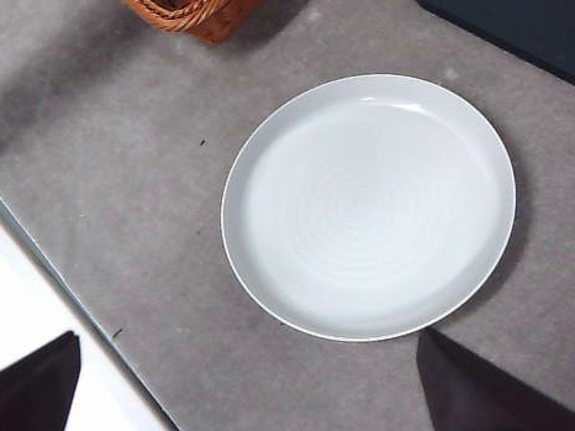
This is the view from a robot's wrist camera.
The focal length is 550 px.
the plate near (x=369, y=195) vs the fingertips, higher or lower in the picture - Higher
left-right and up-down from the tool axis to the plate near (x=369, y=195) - Right 8.0 centimeters, down 5.1 centimeters
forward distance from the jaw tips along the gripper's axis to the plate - 24.6 centimeters
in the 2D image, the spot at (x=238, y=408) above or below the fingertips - Below
